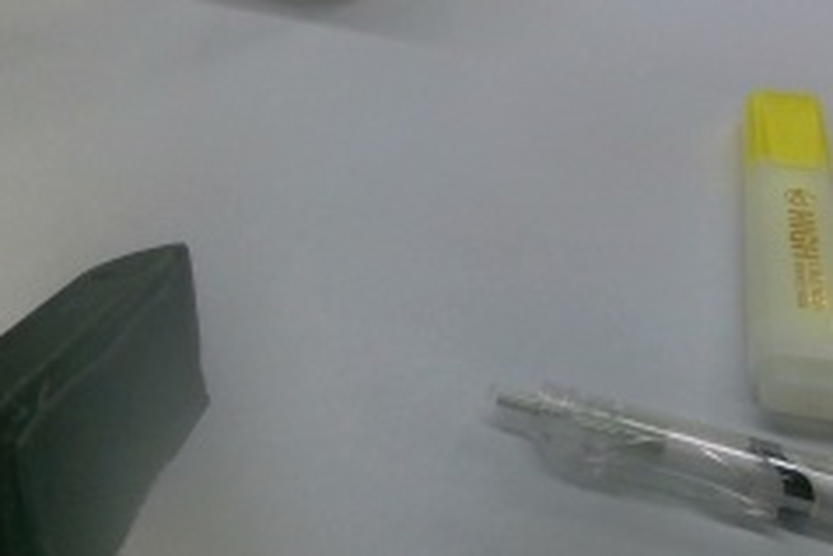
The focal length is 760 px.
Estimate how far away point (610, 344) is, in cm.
18.1
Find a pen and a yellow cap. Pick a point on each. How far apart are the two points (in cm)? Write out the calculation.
Pen: at (761, 484), depth: about 14.6 cm
Yellow cap: at (789, 124), depth: about 22.5 cm
Gap in the image plane: about 8.8 cm
Depth gap = 22.5 - 14.6 = 7.9 cm
Distance = sqrt(gap in the image plane^2 + depth gap^2) = sqrt(8.8^2 + 7.9^2) = 11.8 cm
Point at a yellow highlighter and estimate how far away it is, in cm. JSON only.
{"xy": [813, 372], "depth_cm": 15.8}
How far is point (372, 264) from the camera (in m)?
0.205
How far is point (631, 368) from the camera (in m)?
0.175
